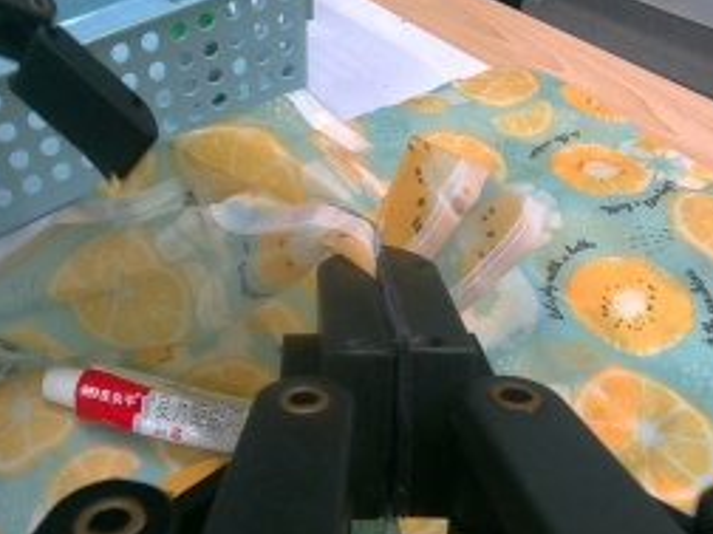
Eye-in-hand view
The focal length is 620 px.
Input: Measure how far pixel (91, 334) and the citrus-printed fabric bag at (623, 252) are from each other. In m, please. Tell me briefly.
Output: That's roughly 0.22 m.
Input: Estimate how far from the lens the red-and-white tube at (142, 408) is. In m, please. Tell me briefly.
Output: Its depth is about 0.21 m.
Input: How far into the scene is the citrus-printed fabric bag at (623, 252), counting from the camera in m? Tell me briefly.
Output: I'd estimate 0.27 m.
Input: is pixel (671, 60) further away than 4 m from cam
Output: no
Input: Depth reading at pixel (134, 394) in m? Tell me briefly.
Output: About 0.21 m from the camera.
